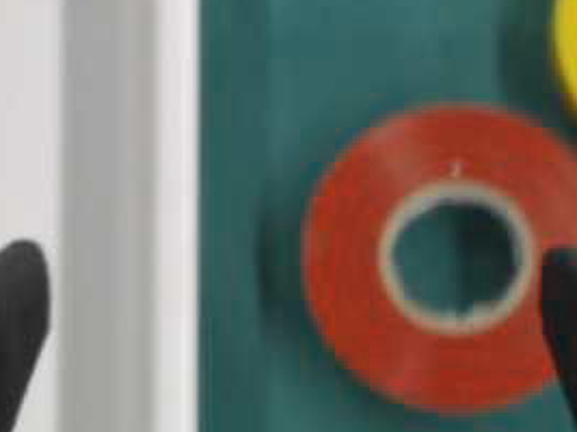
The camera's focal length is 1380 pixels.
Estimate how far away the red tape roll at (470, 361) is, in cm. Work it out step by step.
True span ≈ 7.4 cm
Edges: (382, 393), (516, 117)
Span in the image = sqrt((516 - 382)^2 + (393 - 117)^2) = 307 px
Depth = focal length * true span / span in the image = 1380 * 7.4 / 307 = 33.3 cm
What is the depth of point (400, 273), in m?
0.351
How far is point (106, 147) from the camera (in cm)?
35.8
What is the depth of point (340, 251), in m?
0.335
